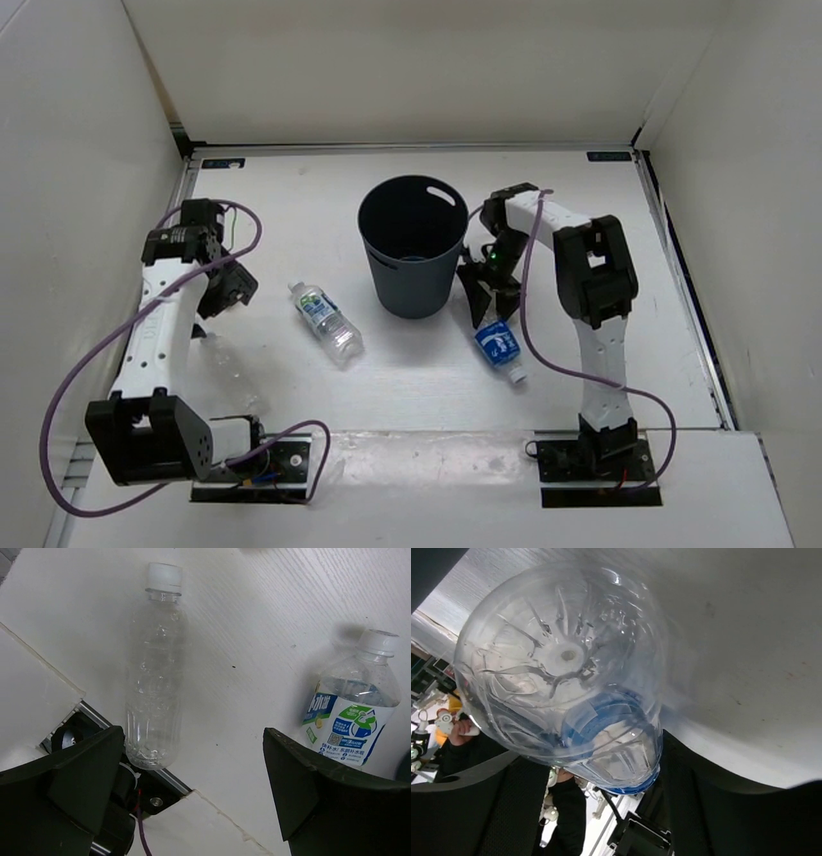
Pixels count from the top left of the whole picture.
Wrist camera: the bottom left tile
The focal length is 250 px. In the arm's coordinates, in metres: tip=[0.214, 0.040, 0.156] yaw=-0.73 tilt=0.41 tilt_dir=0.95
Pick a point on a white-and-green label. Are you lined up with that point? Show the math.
White-and-green label: at (350, 717)
Spot straight below the gripper: (203, 658)
Offset right in the picture: about 0.140 m
Offset up in the picture: about -0.034 m
Picture right, in the arm's axes = (cos(yaw), sin(yaw)) = (cos(-0.73), sin(-0.73)) = (0.745, -0.667)
Picture up, in the arm's axes = (-sin(yaw), cos(yaw)) = (0.667, 0.745)
Move = offset right * picture right + offset up * picture up = 0.140 * (0.745, -0.667) + (-0.034) * (0.667, 0.745) = (0.082, -0.119) m
Target = tip + move = (0.214, 0.040) + (0.082, -0.119) = (0.296, -0.079) m
Distance to move = sqrt(0.082^2 + (-0.119)^2) = 0.145 m
Lined up (within 0.02 m)? 0.145 >= 0.02, so no
